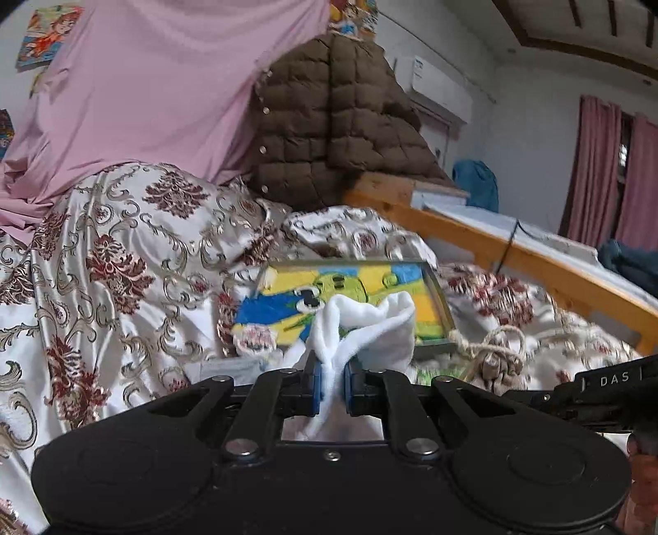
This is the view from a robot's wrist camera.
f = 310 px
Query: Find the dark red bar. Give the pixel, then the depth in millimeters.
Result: No dark red bar in this image.
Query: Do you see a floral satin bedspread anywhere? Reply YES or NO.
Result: YES.
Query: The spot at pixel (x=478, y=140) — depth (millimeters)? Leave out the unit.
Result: 2477
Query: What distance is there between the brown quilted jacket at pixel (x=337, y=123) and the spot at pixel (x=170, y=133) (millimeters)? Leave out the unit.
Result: 591
